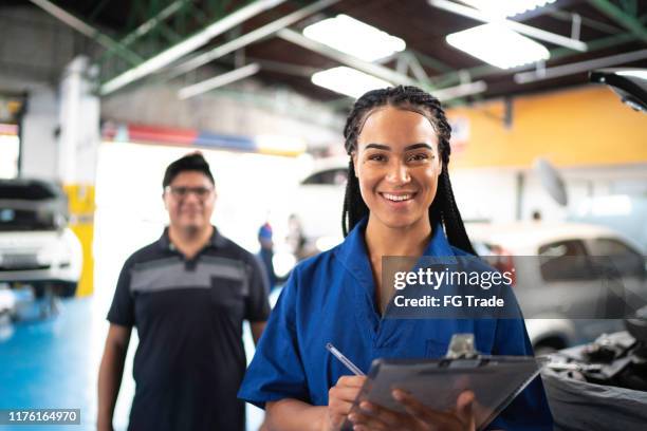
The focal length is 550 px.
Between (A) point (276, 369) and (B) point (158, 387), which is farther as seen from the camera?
(B) point (158, 387)

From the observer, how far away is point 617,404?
1361 mm

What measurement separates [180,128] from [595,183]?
8.65 metres

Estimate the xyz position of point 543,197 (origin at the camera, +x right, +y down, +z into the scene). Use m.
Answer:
(4.68, -0.39, 11.63)

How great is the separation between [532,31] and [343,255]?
6.99 meters

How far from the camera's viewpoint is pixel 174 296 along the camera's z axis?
188cm

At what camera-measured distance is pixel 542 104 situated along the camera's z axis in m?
11.3

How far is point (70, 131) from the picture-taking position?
354 inches

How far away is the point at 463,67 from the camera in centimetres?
1004

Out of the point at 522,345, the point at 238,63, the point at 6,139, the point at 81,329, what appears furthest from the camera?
the point at 238,63

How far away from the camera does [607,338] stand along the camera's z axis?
6.01 feet

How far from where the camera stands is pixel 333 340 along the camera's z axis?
1.08 m

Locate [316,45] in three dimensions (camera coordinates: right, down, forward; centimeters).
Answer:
(-11, -272, 877)

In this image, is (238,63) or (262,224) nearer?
(262,224)

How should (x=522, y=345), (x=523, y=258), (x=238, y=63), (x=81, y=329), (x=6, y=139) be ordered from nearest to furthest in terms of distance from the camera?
1. (x=522, y=345)
2. (x=523, y=258)
3. (x=81, y=329)
4. (x=6, y=139)
5. (x=238, y=63)

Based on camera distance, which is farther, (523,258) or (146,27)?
(146,27)

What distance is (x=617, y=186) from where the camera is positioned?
34.0 feet

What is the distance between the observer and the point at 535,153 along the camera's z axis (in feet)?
37.1

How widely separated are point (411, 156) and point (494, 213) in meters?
11.9

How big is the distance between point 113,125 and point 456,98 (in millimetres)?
7109

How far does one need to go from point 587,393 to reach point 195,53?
9.63 meters

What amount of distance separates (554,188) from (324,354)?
13.1 ft

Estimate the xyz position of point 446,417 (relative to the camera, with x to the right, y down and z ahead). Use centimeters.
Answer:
(21, 34, 92)
